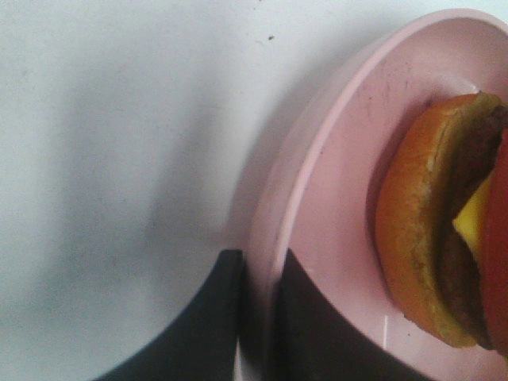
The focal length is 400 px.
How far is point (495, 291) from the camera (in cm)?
11.4
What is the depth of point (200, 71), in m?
0.137
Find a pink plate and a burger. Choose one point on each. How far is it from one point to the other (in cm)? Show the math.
Pink plate: pixel (318, 198), depth ≈ 14.2 cm
Burger: pixel (441, 226), depth ≈ 13.6 cm
Difference across the image ≈ 4.2 cm
Depth difference = 14.2 - 13.6 = 0.6 cm
Distance = √(difference across the image² + depth difference²) = √(4.2² + 0.6²) = 4.2 cm
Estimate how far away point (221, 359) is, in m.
0.065
